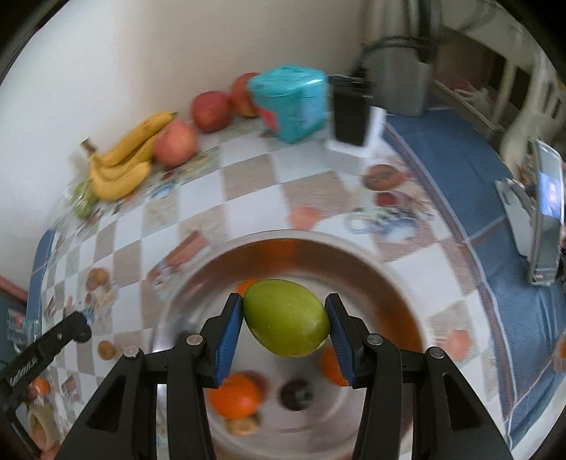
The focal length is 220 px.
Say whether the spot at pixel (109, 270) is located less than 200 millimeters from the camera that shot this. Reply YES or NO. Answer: NO
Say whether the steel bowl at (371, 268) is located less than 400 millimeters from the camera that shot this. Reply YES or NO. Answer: YES
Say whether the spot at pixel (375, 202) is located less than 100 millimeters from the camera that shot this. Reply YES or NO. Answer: NO
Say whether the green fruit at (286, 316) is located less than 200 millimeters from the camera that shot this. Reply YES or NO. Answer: YES
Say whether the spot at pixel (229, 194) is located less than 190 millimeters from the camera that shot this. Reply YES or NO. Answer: NO
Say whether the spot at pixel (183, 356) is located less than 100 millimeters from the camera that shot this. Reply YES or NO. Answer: YES
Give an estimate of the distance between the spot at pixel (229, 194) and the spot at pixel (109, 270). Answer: 219 millimeters
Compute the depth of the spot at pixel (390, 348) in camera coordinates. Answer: 67 millimeters
